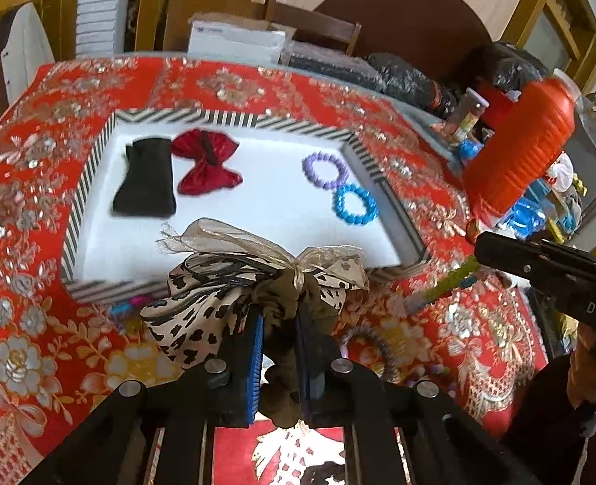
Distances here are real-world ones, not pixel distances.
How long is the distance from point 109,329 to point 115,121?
0.789 ft

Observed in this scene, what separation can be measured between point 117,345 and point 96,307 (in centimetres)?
3.5

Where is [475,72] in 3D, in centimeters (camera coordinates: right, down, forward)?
(92.2, -85.1, 101.1)

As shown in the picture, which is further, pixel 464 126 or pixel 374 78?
pixel 374 78

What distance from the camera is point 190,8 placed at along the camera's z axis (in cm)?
68.3

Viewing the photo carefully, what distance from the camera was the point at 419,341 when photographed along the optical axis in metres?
0.248

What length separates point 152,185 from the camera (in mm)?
216

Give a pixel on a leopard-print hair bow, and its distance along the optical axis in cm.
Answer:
[206, 311], 11.3 cm

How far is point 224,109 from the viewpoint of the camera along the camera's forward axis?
38.7 cm

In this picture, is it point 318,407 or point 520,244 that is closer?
point 318,407

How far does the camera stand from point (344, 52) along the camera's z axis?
36.74 inches

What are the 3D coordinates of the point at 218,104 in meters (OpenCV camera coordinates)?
(-0.123, -0.220, 0.392)

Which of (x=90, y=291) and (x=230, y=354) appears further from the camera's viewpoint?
(x=90, y=291)

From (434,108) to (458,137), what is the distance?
0.405 metres

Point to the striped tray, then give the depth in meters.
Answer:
(92, 170), 0.205 meters

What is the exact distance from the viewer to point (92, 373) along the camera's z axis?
0.138 meters

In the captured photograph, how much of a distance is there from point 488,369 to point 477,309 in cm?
8.5

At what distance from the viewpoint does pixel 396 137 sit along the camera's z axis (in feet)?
1.764

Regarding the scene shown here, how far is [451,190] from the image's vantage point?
477mm
